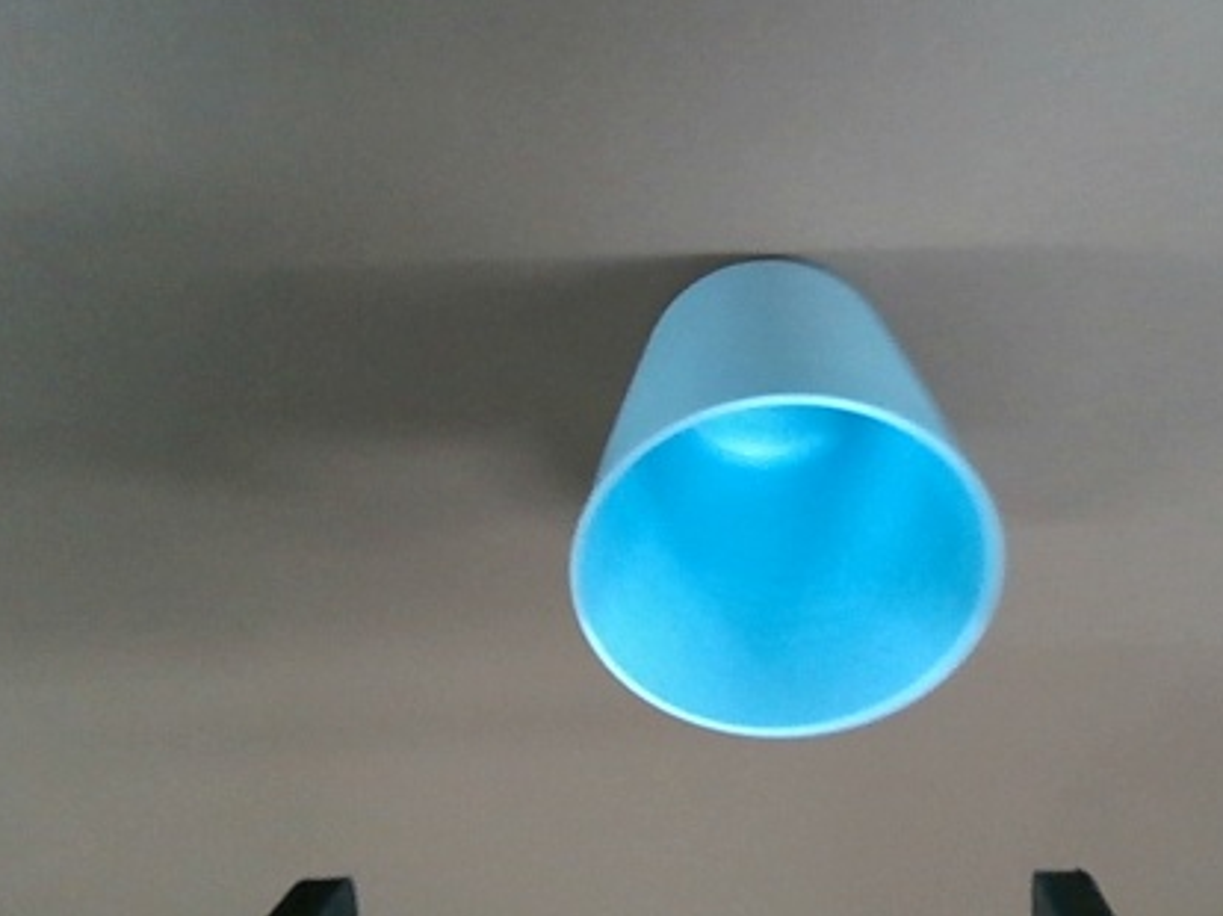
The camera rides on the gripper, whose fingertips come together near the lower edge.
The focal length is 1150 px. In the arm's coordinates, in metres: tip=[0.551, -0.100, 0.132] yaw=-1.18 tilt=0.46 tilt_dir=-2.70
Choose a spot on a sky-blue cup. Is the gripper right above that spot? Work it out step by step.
Sky-blue cup: at (790, 539)
Going straight down, the gripper lands at: (710, 421)
Gap right in the image: about 0.018 m
Gap up in the image: about -0.015 m
Image right, in the arm's axes = (cos(yaw), sin(yaw)) = (cos(-1.18), sin(-1.18)) = (0.381, -0.925)
Image up, in the arm's axes = (-sin(yaw), cos(yaw)) = (0.925, 0.381)
Move = gap right * image right + gap up * image up = 0.018 * (0.381, -0.925) + (-0.015) * (0.925, 0.381) = (-0.007, -0.022) m
Goal = tip + move = (0.551, -0.100) + (-0.007, -0.022) = (0.544, -0.122) m
Distance to move = sqrt((-0.007)^2 + (-0.022)^2) = 0.023 m
Lined up (within 0.02 m)? 0.023 >= 0.02, so no
